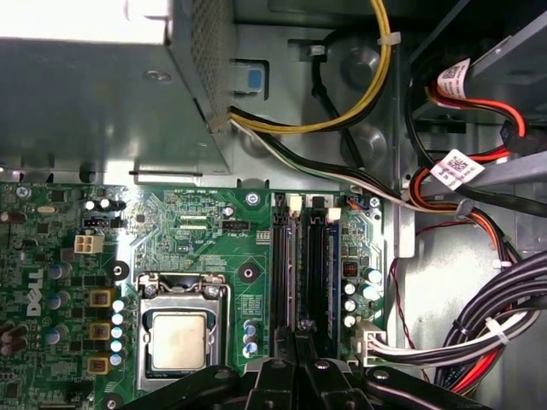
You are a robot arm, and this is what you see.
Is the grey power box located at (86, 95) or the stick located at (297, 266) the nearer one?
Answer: grey power box
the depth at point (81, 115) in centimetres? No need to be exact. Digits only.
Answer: 10
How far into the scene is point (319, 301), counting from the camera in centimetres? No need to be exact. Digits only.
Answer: 18
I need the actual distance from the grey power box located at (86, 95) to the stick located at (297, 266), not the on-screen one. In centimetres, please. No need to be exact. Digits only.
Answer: 14
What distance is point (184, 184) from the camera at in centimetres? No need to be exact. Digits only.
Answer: 20
